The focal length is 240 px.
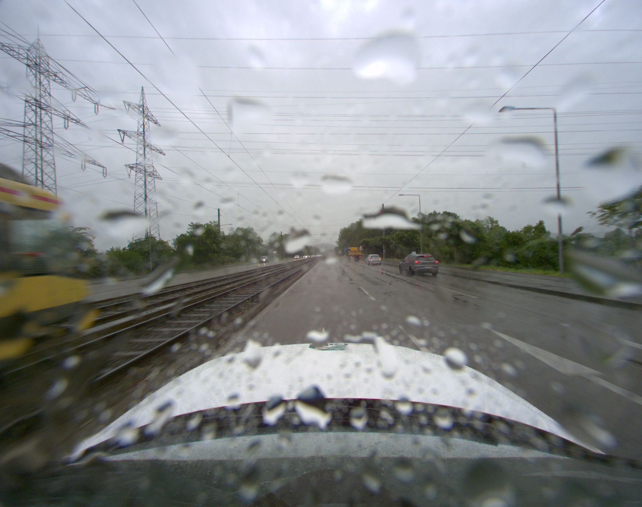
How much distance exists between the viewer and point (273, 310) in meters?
6.76

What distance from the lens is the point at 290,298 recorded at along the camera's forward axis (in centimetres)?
833

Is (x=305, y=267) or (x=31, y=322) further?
(x=305, y=267)

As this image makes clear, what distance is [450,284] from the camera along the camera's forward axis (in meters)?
11.3

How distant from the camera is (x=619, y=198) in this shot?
9760 millimetres

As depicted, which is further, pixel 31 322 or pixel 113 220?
pixel 113 220

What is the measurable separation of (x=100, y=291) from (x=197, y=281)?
9.99 metres

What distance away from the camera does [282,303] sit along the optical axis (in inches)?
305

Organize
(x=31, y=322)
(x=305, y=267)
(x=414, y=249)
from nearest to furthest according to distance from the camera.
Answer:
(x=31, y=322) → (x=305, y=267) → (x=414, y=249)

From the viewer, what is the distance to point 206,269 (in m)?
36.2

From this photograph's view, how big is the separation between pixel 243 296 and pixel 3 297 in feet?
21.4

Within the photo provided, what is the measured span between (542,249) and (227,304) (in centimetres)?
1995

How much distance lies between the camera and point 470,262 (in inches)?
934

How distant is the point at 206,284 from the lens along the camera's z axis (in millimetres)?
14688

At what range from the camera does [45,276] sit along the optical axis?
4522 mm

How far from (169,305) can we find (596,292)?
1459 centimetres

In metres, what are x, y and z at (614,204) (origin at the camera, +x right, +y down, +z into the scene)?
(12.17, -2.00, 10.12)

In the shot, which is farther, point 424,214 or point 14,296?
point 424,214

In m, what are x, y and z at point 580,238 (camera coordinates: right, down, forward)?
(15.94, -0.83, 15.01)

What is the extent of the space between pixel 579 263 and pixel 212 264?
47524 millimetres

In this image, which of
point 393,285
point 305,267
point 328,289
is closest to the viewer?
point 328,289

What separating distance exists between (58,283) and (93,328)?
4.29 ft

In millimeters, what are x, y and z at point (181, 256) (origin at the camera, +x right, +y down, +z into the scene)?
(-22747, 639, 38057)
